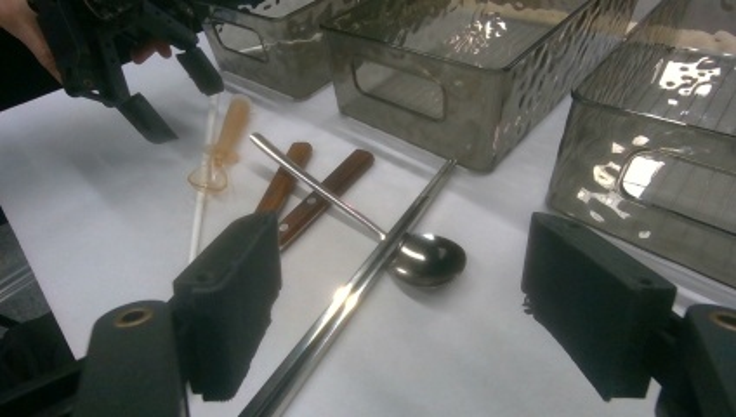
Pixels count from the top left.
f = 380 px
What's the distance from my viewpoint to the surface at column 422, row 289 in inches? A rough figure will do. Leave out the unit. 8
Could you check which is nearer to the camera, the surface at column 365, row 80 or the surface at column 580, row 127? surface at column 580, row 127
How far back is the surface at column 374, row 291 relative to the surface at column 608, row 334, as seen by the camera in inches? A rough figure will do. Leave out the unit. 5
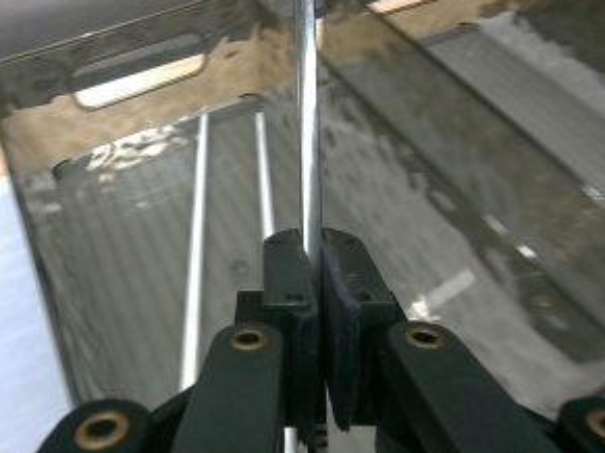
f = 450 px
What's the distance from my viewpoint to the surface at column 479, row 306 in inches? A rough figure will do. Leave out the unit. 8
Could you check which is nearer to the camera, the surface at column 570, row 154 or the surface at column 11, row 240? surface at column 11, row 240
